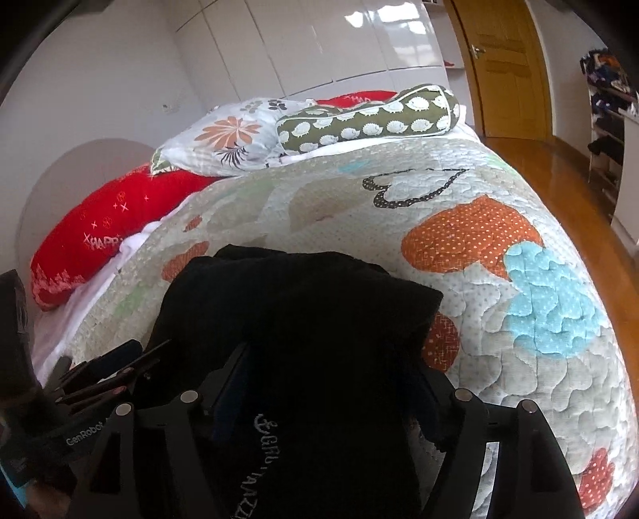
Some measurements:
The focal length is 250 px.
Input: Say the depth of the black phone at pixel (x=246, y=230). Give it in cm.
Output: No black phone in view, so I can't say.
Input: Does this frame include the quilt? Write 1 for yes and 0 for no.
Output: 1
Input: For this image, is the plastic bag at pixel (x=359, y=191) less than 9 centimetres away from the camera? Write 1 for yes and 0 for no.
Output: No plastic bag in view, so I can't say.
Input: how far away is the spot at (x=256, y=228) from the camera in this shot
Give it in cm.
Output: ~29.5 centimetres
